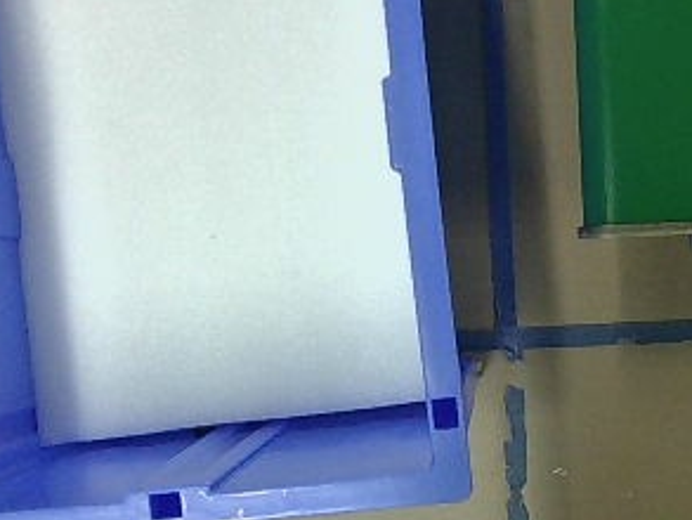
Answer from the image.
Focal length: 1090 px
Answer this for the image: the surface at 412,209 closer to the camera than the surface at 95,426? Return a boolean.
True
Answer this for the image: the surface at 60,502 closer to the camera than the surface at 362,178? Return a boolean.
True
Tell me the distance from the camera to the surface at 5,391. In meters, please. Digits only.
0.455
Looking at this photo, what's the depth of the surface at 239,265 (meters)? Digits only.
0.460
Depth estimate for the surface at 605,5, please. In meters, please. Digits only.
0.409
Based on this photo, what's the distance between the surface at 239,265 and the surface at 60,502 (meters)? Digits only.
0.125
